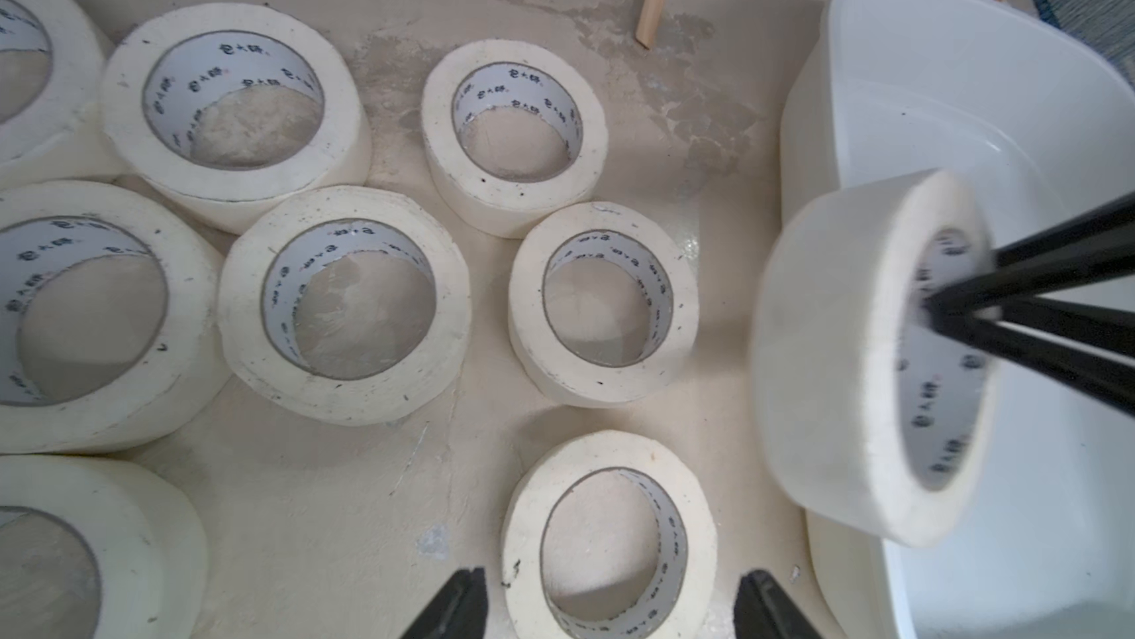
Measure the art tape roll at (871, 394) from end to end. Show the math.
Physical size ~ 10.4 cm
Edge pixels: (869, 183), (876, 534)
Size in the image = sqrt((876 - 869)**2 + (534 - 183)**2) = 351 px
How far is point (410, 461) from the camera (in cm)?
24.5
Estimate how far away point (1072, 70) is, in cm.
36.9
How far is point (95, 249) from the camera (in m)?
0.224
